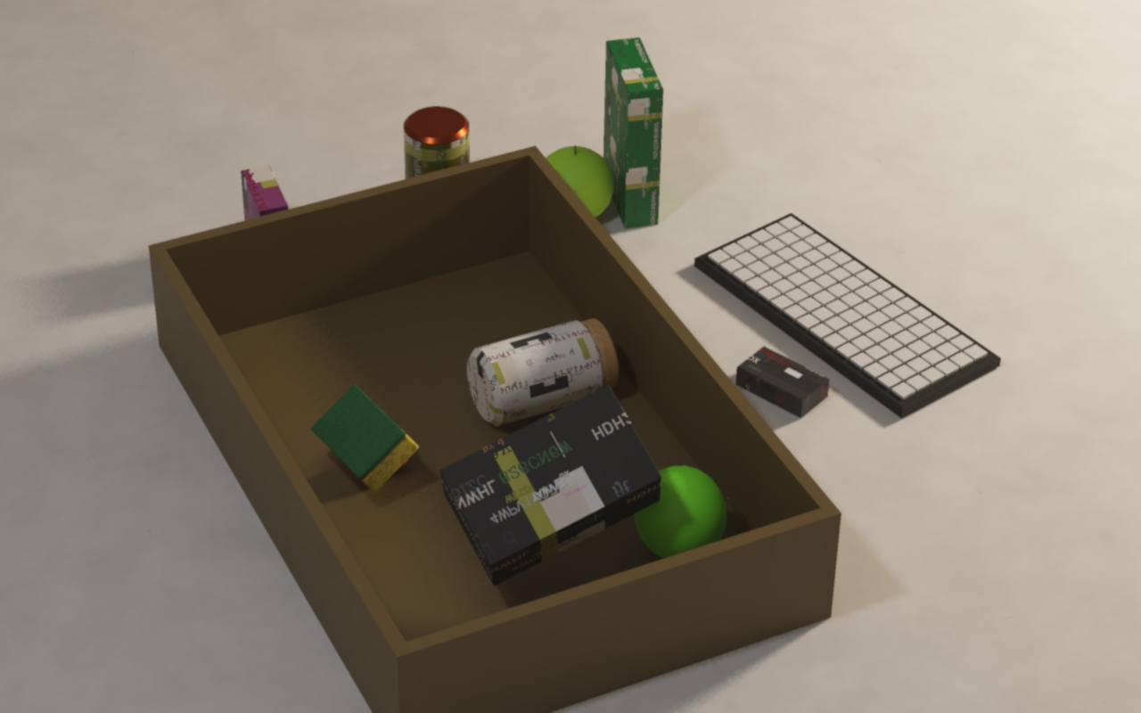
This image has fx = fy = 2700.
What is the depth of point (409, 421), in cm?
251.4
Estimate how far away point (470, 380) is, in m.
2.514
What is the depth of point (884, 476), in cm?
246.5
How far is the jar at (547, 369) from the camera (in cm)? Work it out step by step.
Physical size ≈ 14.0 cm
Edges: (470, 391), (615, 350)
Size in pixels = √((615 - 470)² + (391 - 350)²) = 151 px
Depth = focal length × physical size / size in pixels = 2700 × 14.0 / 151 = 250.3 cm
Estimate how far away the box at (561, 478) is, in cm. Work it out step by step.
Physical size ≈ 16.6 cm
Edges: (463, 529), (639, 439)
Size in pixels = √((639 - 463)² + (529 - 439)²) = 198 px
Depth = focal length × physical size / size in pixels = 2700 × 16.6 / 198 = 226.4 cm
